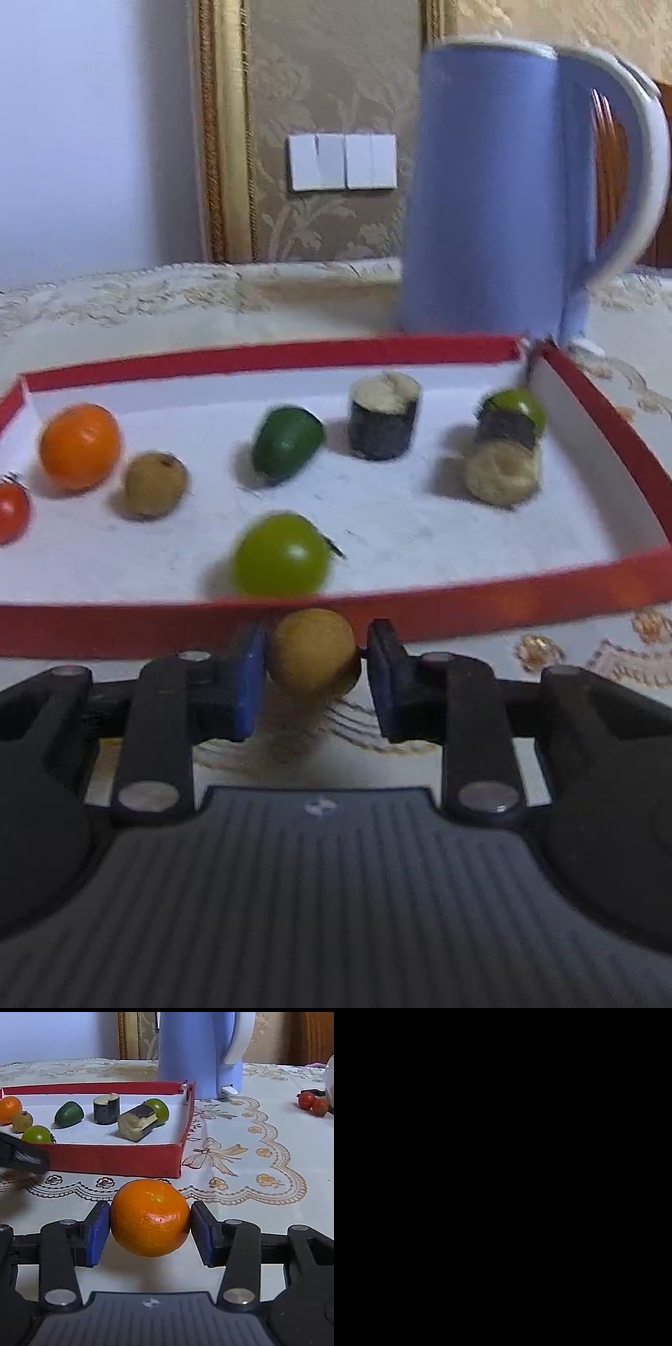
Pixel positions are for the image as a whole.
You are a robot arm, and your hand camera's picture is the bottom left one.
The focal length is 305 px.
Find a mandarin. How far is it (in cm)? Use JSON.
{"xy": [149, 1218], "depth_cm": 12.5}
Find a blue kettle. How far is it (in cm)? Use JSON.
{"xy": [202, 1027], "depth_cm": 43.4}
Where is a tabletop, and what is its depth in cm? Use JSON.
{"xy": [296, 1189], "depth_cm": 25.3}
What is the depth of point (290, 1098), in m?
0.472
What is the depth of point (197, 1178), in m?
0.279
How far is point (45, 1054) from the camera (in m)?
1.074
